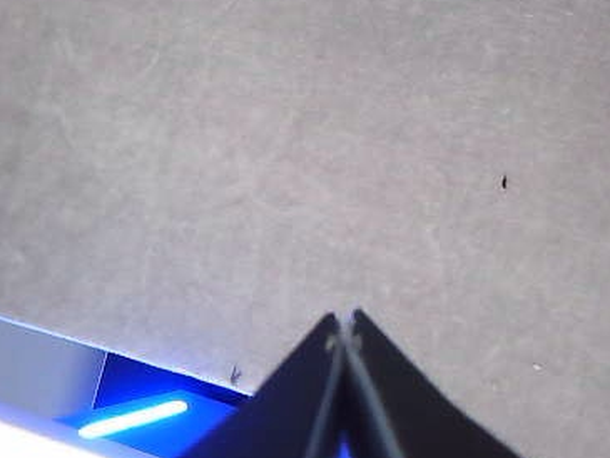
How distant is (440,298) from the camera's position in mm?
357

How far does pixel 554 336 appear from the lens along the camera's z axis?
13.55 inches

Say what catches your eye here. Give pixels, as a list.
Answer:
- blue light (134,418)

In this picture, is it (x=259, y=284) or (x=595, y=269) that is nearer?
(x=595, y=269)

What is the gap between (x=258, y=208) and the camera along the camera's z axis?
0.380 m

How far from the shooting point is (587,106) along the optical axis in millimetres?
340

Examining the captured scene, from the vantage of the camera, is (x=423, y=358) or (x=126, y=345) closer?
(x=423, y=358)

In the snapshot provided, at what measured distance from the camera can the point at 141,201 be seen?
0.397 meters

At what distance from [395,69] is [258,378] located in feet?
0.549

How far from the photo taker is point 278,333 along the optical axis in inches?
14.87

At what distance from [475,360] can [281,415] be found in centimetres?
27.4

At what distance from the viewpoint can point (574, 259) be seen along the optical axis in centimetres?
34.2

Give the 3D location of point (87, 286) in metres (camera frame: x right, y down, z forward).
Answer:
(-0.113, 0.030, 0.404)

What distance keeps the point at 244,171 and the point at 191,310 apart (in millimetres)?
76

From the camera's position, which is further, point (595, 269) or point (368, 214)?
point (368, 214)

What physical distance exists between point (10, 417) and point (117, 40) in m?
0.200

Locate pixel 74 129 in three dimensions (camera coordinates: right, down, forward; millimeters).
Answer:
(-122, -53, 406)

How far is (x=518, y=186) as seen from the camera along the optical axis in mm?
348
